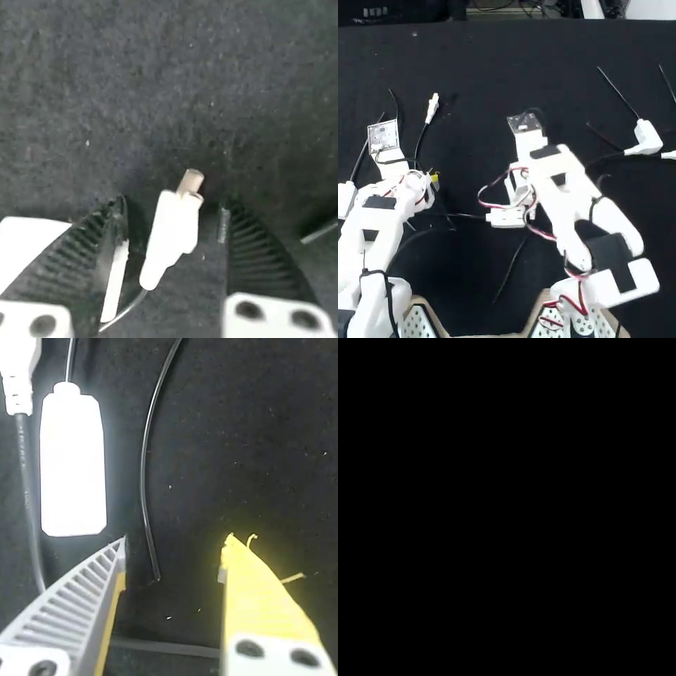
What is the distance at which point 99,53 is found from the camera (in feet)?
0.311

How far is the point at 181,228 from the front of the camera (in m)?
0.111

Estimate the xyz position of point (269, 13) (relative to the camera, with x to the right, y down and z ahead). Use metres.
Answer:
(0.028, -0.043, 0.091)

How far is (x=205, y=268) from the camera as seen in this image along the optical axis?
131 mm

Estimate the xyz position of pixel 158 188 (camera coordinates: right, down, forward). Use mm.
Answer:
(-4, 7, 115)

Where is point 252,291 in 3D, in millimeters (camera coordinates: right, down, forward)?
(22, 32, 86)

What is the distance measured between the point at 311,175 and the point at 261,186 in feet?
0.054

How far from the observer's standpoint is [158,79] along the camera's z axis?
0.098 m

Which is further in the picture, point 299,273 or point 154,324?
point 154,324

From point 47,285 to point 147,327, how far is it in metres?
0.077

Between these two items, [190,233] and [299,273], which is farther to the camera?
[190,233]

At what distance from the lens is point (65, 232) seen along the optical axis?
103mm

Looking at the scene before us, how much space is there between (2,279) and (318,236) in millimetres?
119

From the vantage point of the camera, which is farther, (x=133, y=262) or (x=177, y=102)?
(x=133, y=262)

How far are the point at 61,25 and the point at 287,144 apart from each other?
79 mm

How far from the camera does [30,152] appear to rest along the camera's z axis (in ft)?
0.357

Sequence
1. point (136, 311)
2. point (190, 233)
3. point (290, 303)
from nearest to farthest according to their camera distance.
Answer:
point (290, 303)
point (190, 233)
point (136, 311)

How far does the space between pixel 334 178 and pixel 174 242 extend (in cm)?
5.9

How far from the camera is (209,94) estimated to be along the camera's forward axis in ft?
0.329

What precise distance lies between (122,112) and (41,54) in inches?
1.17

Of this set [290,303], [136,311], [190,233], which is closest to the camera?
[290,303]

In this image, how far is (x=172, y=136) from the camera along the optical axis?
10.6 cm

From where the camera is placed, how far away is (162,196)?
0.114m
